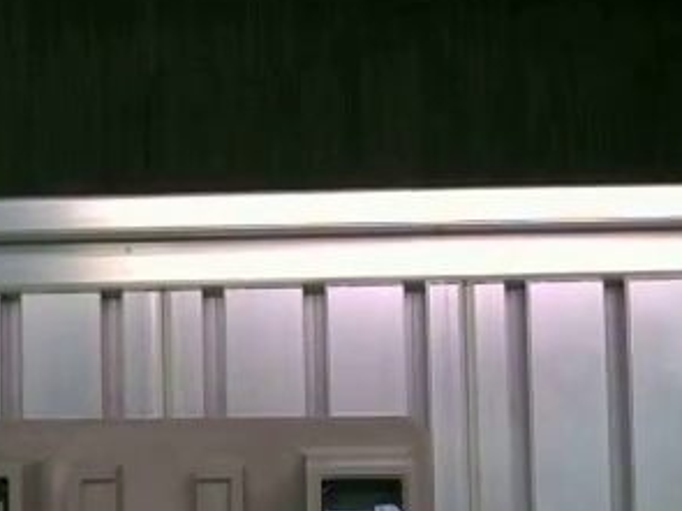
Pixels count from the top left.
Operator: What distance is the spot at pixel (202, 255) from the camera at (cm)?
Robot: 35.9 centimetres
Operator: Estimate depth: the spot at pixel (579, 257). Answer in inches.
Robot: 14.4 inches
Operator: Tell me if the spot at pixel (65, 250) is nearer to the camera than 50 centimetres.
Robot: yes
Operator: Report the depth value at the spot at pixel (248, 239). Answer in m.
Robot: 0.360 metres
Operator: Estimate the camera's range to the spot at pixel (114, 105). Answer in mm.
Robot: 1194 millimetres
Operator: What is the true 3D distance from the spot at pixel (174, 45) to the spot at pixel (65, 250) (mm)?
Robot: 896 millimetres
